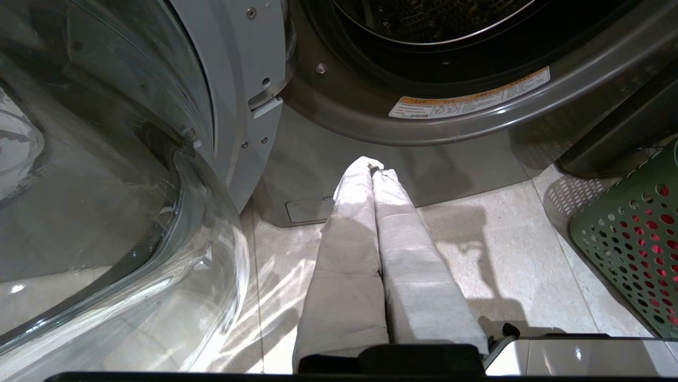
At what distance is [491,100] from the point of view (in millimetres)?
516

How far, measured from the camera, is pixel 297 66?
1.282 ft

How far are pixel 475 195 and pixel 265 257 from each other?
1.664 ft

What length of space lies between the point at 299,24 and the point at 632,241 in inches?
26.51

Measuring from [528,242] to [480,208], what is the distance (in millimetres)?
127

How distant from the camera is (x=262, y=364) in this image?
2.119 ft

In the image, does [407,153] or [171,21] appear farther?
[407,153]

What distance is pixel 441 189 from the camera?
0.73 metres

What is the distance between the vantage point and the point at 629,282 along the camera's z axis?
2.162 ft

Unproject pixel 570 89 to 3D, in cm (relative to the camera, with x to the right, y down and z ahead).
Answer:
(34.9, -15.8, 51.4)

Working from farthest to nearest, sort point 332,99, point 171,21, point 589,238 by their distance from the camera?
point 589,238 > point 332,99 > point 171,21

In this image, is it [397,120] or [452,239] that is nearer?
[397,120]

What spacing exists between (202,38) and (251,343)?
0.59 metres

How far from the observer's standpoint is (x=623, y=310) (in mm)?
703

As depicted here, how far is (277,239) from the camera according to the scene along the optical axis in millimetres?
756

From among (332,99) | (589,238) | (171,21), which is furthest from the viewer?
(589,238)

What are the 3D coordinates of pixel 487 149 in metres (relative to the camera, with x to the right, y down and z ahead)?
(0.263, -0.080, 0.608)

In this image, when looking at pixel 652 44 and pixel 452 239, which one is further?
pixel 452 239

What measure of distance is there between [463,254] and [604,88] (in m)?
0.41

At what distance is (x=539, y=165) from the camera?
741 mm

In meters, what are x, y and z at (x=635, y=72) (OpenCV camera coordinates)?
(0.439, -0.179, 0.504)

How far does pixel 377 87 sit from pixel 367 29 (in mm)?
90

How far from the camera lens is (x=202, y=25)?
0.21 meters
